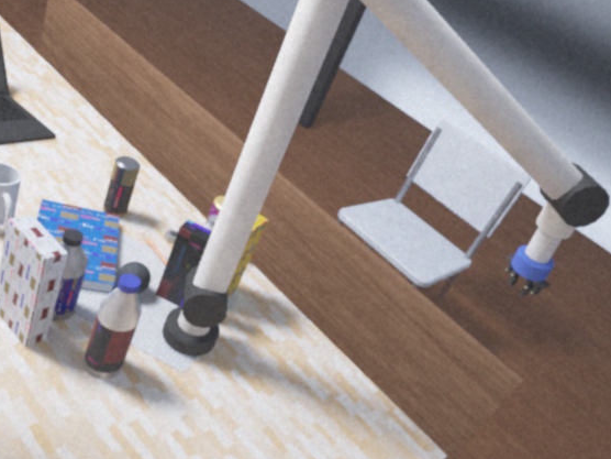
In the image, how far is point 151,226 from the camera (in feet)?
4.169

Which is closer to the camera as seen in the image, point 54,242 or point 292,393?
point 54,242

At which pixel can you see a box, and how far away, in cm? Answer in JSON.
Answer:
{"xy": [29, 279], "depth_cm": 82.3}

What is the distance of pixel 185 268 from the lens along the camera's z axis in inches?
41.22

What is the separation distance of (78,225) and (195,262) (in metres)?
0.280

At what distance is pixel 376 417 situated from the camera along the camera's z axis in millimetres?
1069

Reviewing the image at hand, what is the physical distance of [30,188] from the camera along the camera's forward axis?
1.201 m

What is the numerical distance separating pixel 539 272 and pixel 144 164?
100.4 centimetres

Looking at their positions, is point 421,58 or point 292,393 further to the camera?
point 292,393

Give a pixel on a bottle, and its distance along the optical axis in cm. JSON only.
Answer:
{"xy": [113, 329], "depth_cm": 83.0}

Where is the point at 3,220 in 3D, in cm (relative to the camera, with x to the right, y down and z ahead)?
(-56.4, -1.6, 104.1)

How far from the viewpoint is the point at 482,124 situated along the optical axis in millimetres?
832

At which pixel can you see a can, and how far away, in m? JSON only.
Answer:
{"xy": [121, 185], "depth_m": 1.193}

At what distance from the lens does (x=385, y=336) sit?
4.427ft

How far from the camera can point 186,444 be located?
0.853 metres

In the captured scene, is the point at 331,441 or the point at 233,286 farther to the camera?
the point at 233,286

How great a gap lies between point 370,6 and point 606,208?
499 mm

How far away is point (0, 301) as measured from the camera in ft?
2.919

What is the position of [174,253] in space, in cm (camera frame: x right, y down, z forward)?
(-24.5, 4.5, 103.8)

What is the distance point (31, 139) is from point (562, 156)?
116.0 cm
